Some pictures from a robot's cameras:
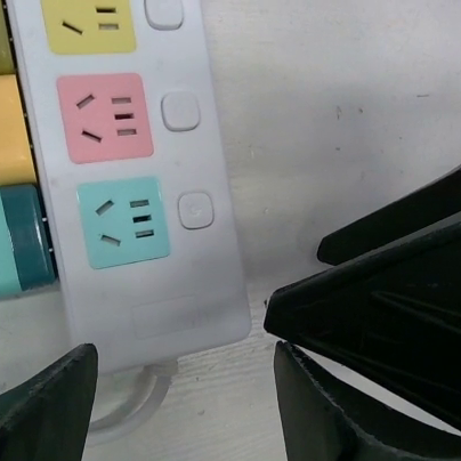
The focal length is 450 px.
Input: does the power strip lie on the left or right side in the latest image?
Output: left
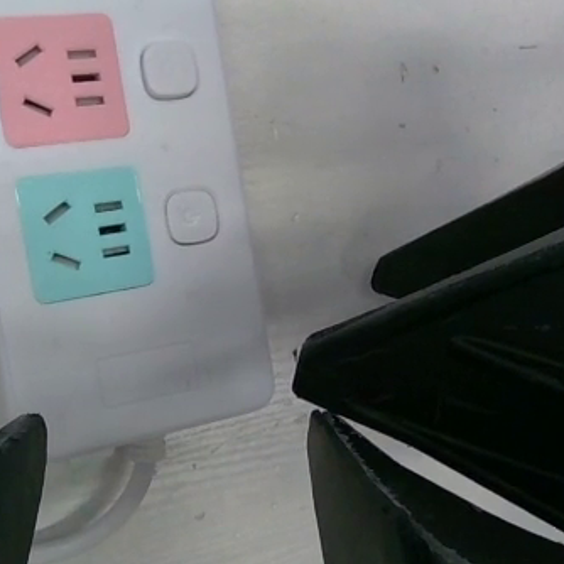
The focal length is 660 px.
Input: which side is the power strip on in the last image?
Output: left
